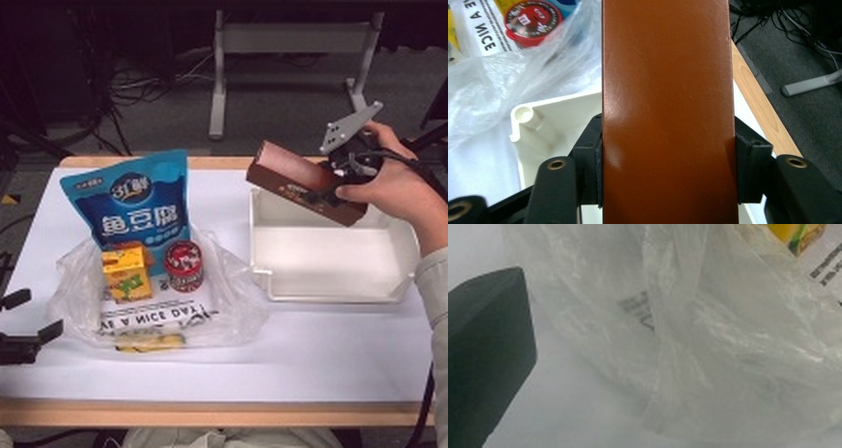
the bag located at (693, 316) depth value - 10.7cm
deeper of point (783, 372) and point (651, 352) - Point (651, 352)
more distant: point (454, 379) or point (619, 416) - Point (619, 416)
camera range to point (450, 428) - 7.0cm
